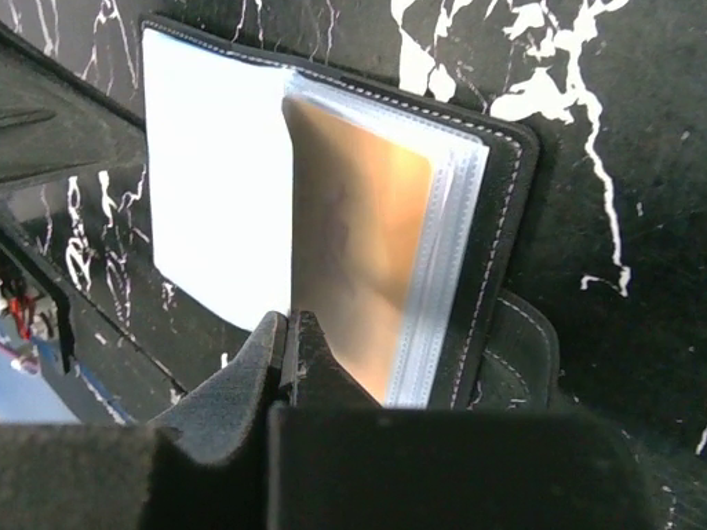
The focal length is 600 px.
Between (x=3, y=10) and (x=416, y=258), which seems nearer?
(x=416, y=258)

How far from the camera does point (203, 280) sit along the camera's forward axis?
0.764 ft

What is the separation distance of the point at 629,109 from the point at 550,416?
0.347 ft

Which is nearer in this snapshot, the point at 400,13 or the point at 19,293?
the point at 400,13

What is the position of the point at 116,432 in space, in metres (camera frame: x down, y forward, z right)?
(0.009, 0.033, -0.013)

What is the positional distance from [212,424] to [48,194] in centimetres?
30.4

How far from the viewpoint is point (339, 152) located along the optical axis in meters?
0.166

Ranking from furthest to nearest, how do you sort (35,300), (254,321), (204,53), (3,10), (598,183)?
(35,300)
(3,10)
(254,321)
(204,53)
(598,183)

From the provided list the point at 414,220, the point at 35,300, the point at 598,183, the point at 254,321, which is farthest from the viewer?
the point at 35,300

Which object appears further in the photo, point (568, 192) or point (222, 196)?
point (222, 196)

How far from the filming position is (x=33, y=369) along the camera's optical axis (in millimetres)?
470

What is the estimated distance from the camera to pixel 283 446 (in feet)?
0.112

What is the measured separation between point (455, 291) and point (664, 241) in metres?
0.050

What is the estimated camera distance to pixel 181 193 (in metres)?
0.222

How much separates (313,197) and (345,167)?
0.69 inches

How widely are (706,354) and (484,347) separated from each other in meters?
0.052

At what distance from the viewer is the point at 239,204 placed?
0.204 meters

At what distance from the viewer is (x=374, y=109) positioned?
15.5 cm

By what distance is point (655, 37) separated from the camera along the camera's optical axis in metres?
0.115

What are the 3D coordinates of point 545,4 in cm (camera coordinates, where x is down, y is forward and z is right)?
(-5.4, 12.5, 4.0)

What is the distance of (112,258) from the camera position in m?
0.302

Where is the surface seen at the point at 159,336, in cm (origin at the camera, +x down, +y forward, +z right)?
(3.6, 29.5, -9.8)

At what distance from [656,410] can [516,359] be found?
0.109ft
